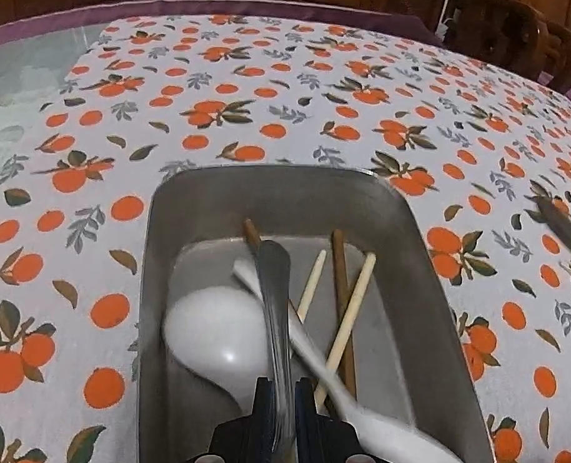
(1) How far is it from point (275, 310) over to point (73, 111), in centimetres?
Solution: 28
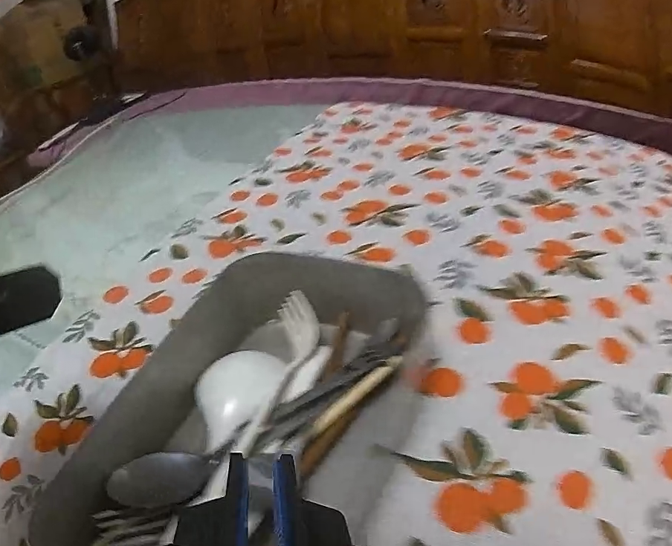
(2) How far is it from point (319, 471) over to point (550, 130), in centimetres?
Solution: 52
